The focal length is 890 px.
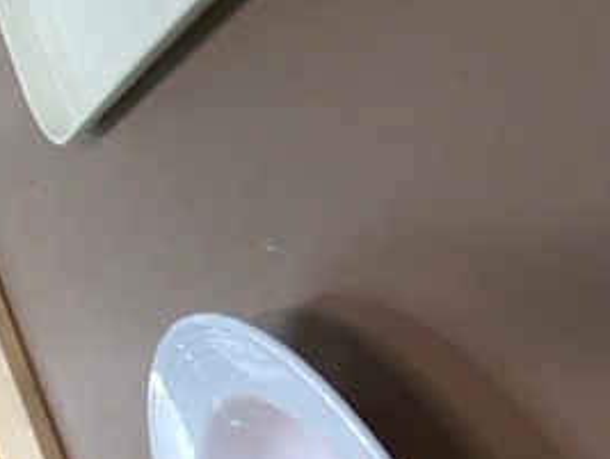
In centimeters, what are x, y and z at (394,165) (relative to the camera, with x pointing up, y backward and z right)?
(1.7, -23.4, 2.4)

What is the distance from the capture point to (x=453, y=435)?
243 millimetres

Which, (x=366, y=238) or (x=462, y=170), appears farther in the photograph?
(x=366, y=238)

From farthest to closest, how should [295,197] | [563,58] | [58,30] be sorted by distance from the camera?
[58,30] > [295,197] > [563,58]

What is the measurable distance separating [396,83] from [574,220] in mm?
63

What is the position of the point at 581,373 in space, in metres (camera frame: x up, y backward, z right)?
(-0.033, -0.194, 0.063)

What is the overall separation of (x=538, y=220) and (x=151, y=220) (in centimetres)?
23.3

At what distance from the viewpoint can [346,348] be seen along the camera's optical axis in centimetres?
28.1

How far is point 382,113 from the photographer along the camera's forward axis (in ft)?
0.764

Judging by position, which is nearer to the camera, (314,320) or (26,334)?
(314,320)

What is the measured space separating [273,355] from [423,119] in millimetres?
78

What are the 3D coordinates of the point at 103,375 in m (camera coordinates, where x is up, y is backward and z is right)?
(-0.089, -0.542, -0.120)

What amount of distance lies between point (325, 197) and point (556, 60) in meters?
0.103

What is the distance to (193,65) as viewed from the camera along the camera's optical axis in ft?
1.049

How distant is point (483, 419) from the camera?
230 mm

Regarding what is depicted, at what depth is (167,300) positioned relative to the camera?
0.407 m

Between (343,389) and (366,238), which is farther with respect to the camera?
(343,389)

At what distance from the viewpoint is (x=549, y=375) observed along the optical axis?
203mm

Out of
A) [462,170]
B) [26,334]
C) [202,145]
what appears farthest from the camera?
[26,334]

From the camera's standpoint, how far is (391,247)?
245 millimetres

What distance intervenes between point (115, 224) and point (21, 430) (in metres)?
0.379

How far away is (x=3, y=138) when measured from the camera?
0.575 metres

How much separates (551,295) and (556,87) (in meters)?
0.047
